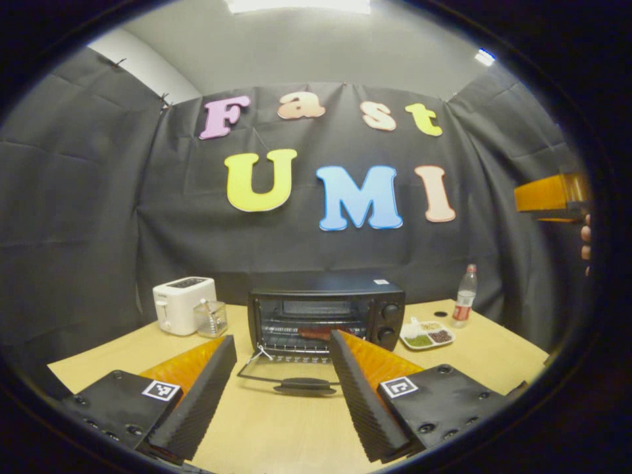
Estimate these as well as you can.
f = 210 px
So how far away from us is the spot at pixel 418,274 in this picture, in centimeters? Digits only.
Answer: 85
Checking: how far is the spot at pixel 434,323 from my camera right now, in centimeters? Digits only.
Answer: 55
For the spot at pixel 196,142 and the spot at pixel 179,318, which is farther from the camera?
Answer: spot at pixel 196,142
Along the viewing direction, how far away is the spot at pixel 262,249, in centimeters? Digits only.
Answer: 85
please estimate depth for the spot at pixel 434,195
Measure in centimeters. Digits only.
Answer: 90
